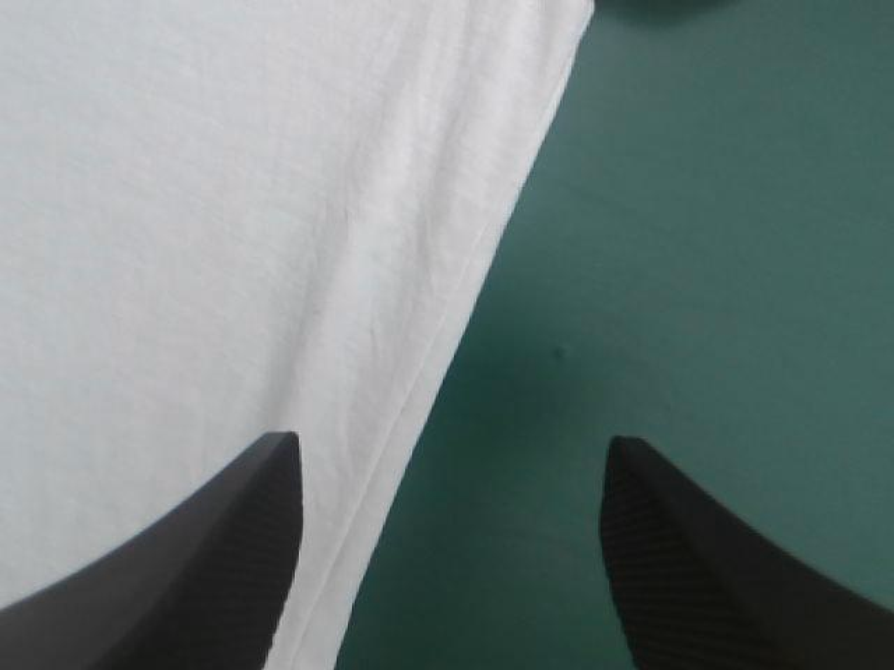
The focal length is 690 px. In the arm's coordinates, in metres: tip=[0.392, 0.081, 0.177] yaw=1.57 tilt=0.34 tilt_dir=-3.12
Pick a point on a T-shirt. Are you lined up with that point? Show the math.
T-shirt: pixel (210, 253)
Going straight down, the gripper lands at: (451, 397)
Error right in the picture ≈ -0.077 m
Error up in the picture ≈ 0.045 m
Picture right, in the arm's axes = (cos(yaw), sin(yaw)) = (cos(1.57), sin(1.57)) = (0.001, 1.000)
Picture up, in the arm's axes = (-sin(yaw), cos(yaw)) = (-1.000, 0.001)
Move = error right × picture right + error up × picture up = -0.077 × (0.001, 1.000) + 0.045 × (-1.000, 0.001) = (-0.045, -0.077) m
New position = tip + move = (0.392, 0.081) + (-0.045, -0.077) = (0.347, 0.004) m
Distance to move = √((-0.045)² + (-0.077)²) = 0.089 m
Lined up (within 0.02 m)? 0.089 ≥ 0.02, so no
